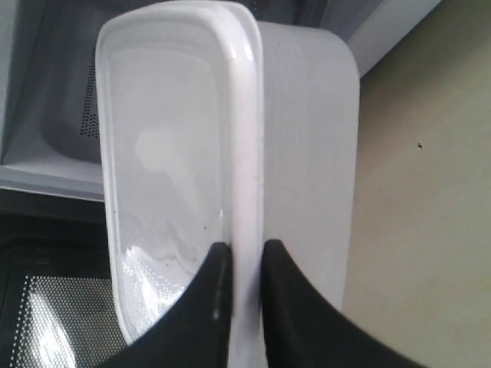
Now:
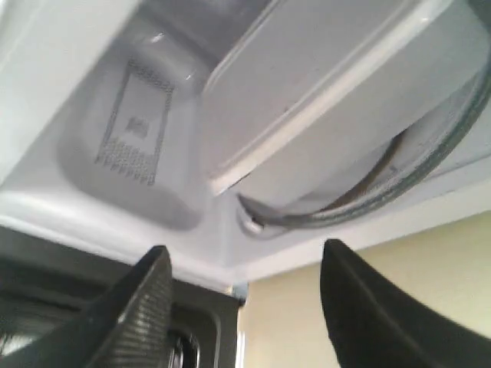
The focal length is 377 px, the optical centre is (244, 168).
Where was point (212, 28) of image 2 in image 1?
out of view
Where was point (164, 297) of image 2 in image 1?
on the gripper
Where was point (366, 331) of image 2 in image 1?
on the gripper
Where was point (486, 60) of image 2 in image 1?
out of view
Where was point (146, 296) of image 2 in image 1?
on the gripper
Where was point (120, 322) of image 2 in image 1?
on the gripper
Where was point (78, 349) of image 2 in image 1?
on the gripper
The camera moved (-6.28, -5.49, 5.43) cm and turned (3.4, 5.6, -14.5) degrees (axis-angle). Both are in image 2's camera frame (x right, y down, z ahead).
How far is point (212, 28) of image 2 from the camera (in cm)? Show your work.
Same point in image 1: out of view, so can't triangulate
Estimated depth ≈ 44.0 cm
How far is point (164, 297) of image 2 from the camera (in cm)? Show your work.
Same point in image 1: it moves with the camera, so can't triangulate
Estimated depth ≈ 11.0 cm
